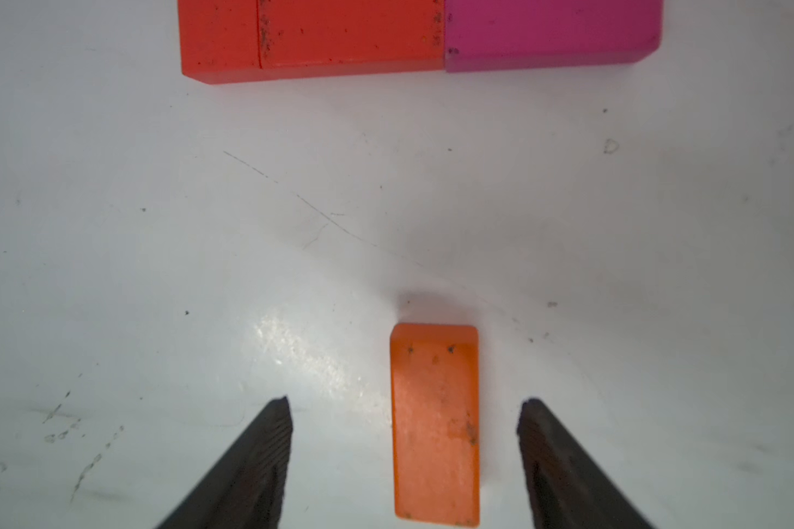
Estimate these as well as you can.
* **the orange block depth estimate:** 11.8 centimetres
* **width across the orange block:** 2.8 centimetres
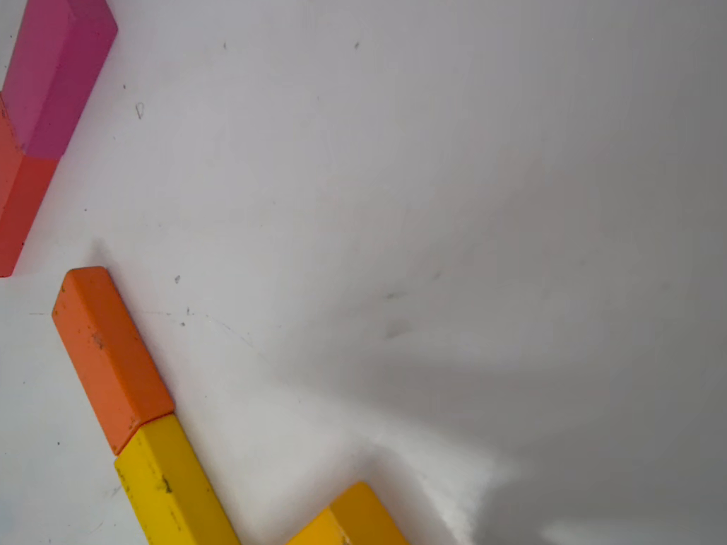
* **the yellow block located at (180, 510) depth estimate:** 14.8 centimetres
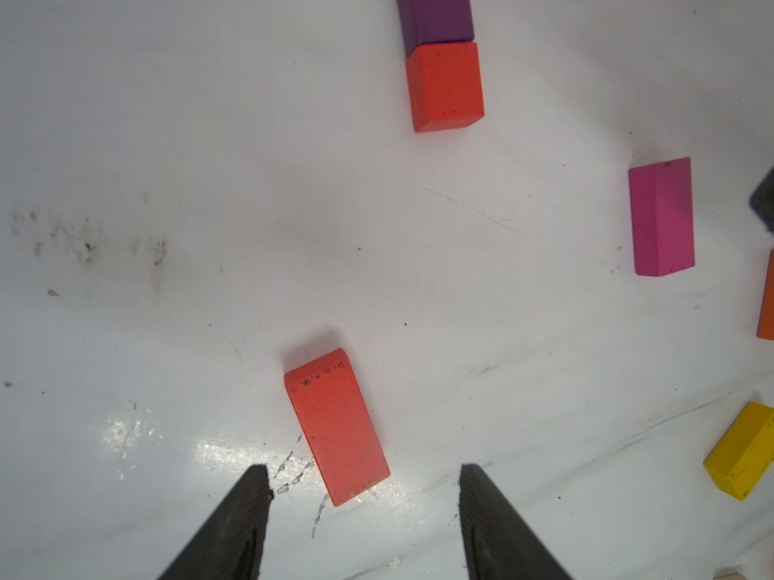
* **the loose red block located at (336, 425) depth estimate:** 15.4 centimetres
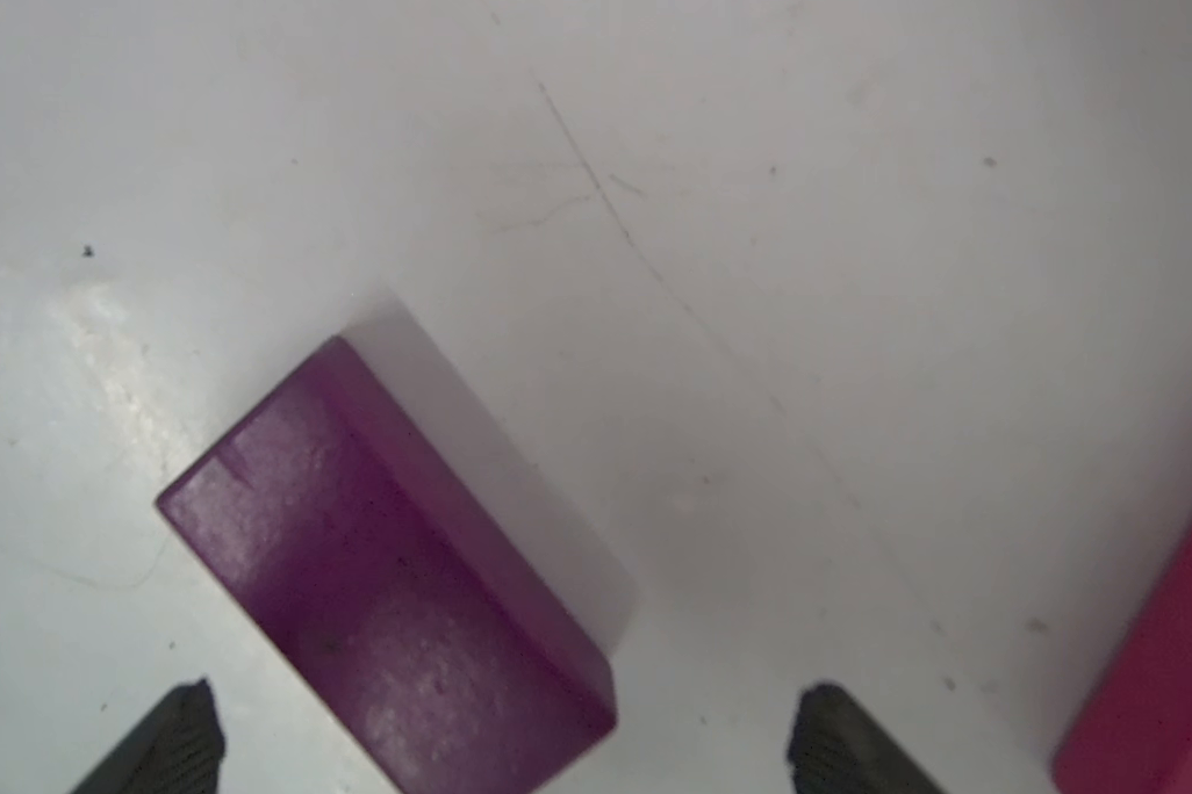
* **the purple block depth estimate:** 9.8 centimetres
